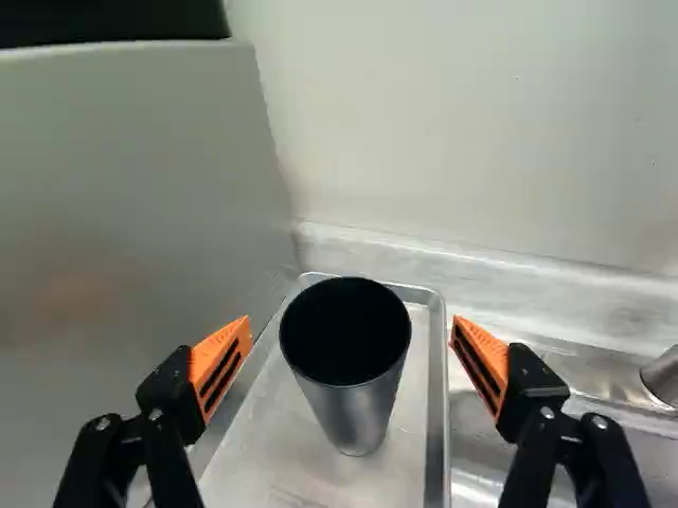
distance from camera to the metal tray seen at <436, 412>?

I'd estimate 27.5 cm.

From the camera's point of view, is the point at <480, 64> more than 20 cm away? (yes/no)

Yes

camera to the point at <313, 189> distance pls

It's 38.3 cm away.

